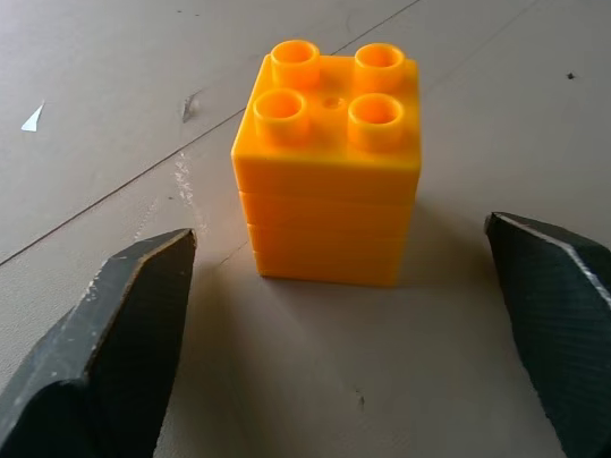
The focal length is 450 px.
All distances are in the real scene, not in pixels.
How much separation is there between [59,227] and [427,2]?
15.9cm

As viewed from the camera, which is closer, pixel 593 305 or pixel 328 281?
pixel 593 305

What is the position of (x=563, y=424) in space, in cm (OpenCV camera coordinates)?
(4.2, 3.2, 7.3)

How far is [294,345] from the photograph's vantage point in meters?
0.09

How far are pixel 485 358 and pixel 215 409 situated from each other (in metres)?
0.05

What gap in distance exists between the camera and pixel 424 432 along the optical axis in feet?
0.26

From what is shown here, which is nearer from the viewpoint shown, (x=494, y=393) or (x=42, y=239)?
(x=494, y=393)

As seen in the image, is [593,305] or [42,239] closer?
[593,305]

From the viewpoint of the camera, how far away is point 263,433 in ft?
0.27

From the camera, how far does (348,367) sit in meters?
0.09

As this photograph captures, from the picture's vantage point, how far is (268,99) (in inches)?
3.22

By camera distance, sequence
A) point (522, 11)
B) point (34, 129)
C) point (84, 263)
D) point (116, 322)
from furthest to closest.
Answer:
point (522, 11)
point (34, 129)
point (84, 263)
point (116, 322)

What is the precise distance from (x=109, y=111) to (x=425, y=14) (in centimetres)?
12.4

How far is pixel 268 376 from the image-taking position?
8.9 centimetres

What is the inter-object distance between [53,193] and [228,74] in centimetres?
7.0

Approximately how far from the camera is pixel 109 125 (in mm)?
140

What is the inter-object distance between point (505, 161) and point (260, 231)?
7.0 cm

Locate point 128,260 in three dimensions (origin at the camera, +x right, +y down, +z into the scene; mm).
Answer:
(-29, 5, 74)

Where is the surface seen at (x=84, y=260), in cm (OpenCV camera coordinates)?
(-5.3, 0.7, 10.7)

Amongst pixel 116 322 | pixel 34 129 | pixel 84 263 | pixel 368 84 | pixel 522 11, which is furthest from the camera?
pixel 522 11

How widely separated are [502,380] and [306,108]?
62mm

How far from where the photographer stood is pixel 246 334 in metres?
0.10

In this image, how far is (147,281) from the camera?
0.241 ft
